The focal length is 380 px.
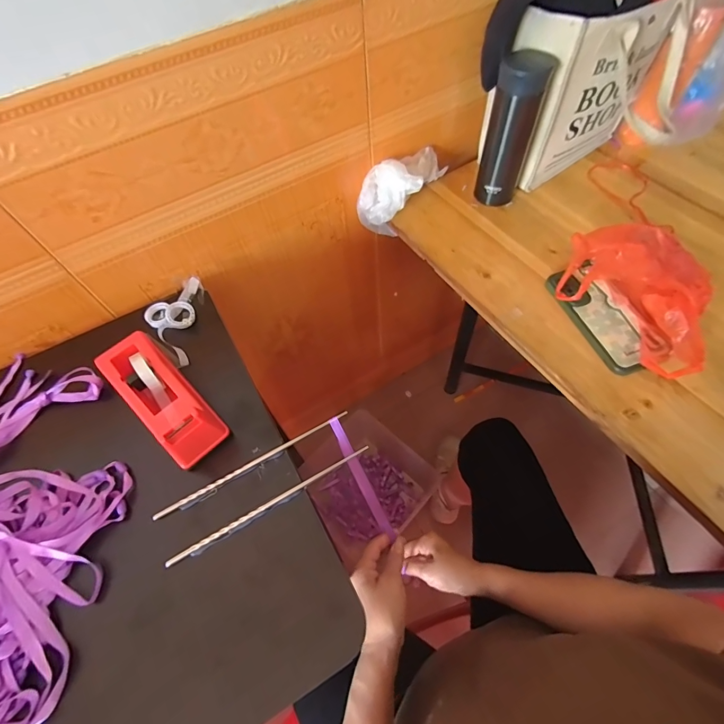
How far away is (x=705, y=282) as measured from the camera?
0.474 m

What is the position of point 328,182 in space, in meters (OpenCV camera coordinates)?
(-0.052, -0.281, 0.599)

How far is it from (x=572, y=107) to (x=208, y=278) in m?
0.598

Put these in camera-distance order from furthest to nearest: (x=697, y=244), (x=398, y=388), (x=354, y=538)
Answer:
(x=398, y=388) → (x=354, y=538) → (x=697, y=244)

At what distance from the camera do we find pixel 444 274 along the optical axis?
57.3 centimetres

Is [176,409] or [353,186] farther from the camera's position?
[353,186]

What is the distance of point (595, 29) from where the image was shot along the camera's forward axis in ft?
1.516

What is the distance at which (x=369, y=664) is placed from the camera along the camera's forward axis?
1.297 feet

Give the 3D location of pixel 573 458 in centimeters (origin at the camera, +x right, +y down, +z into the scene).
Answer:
(61.0, 27.8, 110.2)

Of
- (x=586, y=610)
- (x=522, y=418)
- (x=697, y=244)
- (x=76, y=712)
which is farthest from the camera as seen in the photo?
(x=522, y=418)

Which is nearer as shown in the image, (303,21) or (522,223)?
(303,21)

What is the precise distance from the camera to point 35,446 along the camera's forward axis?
0.467m

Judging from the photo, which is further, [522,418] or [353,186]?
[522,418]

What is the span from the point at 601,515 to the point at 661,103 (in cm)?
97.4

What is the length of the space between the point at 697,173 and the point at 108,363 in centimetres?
92.1

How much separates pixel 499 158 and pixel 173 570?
67.2cm

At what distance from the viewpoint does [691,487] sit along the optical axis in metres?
0.391

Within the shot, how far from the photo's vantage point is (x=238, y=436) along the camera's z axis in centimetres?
44.4

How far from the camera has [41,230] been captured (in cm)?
43.9

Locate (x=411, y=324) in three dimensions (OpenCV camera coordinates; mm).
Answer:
(135, -103, 1051)

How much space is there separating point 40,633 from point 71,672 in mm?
45

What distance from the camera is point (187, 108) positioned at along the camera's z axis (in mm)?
429

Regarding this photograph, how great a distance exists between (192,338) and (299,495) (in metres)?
0.267
